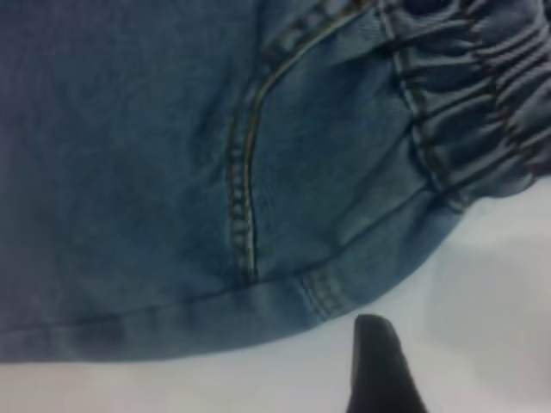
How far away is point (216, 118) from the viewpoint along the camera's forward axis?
0.738ft

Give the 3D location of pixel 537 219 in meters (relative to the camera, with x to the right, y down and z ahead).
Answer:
(0.096, 0.003, 0.191)

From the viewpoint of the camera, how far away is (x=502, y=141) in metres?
0.169

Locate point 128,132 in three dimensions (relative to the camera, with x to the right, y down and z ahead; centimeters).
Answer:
(-6.6, -3.7, 24.4)

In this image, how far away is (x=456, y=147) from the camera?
17.9 cm

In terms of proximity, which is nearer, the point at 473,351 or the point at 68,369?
the point at 473,351

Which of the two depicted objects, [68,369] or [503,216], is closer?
[503,216]

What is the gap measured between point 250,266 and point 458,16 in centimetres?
12.7

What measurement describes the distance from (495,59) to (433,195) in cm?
5.1

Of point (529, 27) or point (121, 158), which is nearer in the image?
point (529, 27)

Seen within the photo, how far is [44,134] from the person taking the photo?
265 mm

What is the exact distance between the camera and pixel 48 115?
261 mm

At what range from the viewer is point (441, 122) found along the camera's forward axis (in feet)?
0.591

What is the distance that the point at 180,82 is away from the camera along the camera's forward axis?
8.95 inches

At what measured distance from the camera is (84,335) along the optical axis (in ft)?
0.929

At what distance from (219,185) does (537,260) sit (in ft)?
0.422

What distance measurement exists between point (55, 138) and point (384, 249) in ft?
0.555

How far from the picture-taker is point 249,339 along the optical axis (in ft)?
0.802

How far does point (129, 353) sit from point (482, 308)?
0.577 feet

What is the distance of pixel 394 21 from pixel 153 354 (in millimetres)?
195

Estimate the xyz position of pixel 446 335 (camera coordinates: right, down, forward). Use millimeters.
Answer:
(70, 49, 210)
